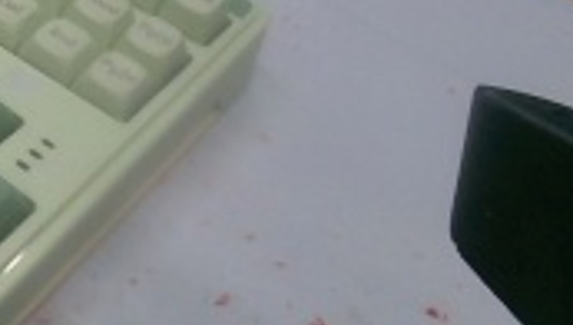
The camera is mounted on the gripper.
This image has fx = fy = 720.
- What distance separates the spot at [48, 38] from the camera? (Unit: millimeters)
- About 190 millimeters from the camera.
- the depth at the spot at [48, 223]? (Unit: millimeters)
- 160 millimeters from the camera.
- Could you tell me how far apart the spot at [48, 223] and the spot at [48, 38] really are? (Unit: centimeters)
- 5.8 centimeters
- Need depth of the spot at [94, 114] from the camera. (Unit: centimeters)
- Roughly 18.7 centimeters.
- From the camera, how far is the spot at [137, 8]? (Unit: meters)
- The depth is 0.222 meters.
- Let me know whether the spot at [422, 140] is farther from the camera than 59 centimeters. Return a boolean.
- false
